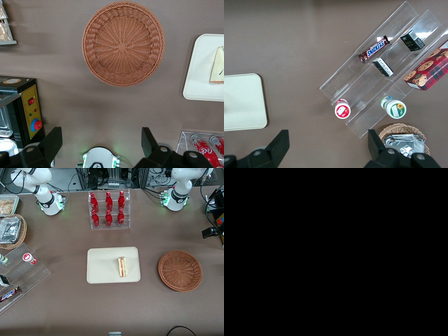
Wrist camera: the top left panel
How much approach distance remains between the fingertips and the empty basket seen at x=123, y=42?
roughly 383 mm
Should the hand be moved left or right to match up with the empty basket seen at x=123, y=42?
right
